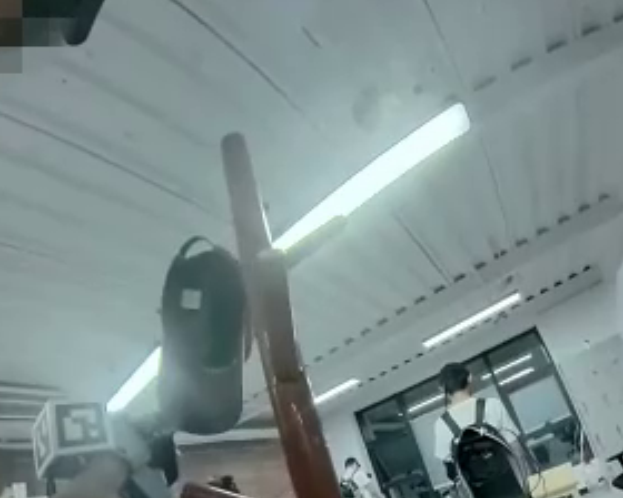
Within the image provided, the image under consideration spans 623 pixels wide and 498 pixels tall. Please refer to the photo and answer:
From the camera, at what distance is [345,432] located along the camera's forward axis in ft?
14.720

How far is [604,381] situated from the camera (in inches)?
121.48

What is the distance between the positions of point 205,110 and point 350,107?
0.671 m

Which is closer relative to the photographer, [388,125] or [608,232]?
[388,125]

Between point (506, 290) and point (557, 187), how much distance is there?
67.12 inches

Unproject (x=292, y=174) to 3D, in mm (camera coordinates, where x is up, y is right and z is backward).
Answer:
(413, -105, -1956)

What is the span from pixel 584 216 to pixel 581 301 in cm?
191.7

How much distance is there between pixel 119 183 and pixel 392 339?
123.54 inches

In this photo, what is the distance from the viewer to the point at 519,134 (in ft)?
6.697

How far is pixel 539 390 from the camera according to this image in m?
3.902

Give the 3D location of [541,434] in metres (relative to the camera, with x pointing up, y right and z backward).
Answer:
(-2.436, 3.334, -3.612)

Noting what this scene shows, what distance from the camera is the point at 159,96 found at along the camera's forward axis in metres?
1.453

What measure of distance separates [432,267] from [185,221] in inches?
85.36

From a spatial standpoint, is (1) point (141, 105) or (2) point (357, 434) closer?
(1) point (141, 105)

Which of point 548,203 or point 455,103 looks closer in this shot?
point 455,103

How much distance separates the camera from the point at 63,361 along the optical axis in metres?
2.526

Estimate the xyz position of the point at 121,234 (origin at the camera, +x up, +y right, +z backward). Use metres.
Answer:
(0.134, -1.079, -1.894)

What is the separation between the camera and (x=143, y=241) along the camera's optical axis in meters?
1.983

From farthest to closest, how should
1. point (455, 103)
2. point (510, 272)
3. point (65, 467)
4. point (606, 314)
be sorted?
point (606, 314) → point (510, 272) → point (455, 103) → point (65, 467)

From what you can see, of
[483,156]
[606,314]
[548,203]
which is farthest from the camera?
[606,314]

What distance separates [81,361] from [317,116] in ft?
8.879

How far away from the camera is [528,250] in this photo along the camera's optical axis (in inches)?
122.98

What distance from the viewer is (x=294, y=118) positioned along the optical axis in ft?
5.616
